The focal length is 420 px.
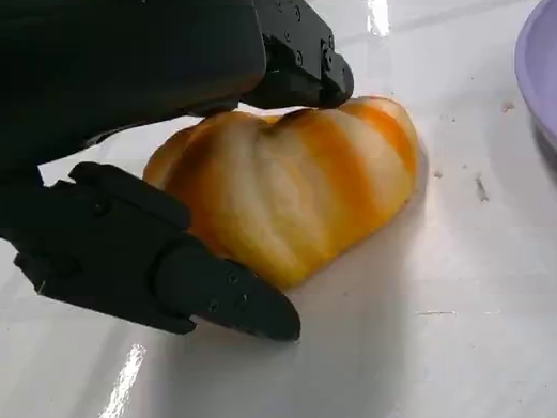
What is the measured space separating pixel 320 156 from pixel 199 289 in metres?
0.061

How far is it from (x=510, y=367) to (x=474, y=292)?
2.3cm

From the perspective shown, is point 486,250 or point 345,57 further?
point 345,57

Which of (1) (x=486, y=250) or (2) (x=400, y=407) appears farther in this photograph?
(1) (x=486, y=250)

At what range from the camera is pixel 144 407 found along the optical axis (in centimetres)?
13.4

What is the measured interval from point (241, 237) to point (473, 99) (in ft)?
0.399

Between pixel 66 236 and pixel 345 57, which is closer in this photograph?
pixel 66 236

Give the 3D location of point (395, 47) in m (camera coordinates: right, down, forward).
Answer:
(0.065, -0.091, 0.234)

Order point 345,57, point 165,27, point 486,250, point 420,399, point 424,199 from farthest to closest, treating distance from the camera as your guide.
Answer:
point 345,57 → point 424,199 → point 486,250 → point 420,399 → point 165,27

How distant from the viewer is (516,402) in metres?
0.101

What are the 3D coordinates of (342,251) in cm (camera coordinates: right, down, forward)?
(2.2, 1.5, 14.9)

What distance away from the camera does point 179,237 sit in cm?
9.7

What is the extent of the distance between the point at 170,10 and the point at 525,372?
114mm

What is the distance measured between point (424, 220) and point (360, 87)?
0.325 feet

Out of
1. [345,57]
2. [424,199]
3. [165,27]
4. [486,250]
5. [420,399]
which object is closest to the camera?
[165,27]

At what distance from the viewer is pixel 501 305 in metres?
0.118

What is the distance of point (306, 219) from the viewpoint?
0.133 meters

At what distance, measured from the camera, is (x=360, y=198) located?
136 millimetres

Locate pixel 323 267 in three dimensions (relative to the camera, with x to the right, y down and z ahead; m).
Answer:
(0.015, 0.020, 0.148)

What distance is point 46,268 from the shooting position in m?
0.081

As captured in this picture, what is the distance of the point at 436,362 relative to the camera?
0.113m

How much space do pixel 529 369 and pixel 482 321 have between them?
16 mm

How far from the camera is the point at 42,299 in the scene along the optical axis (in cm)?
18.9
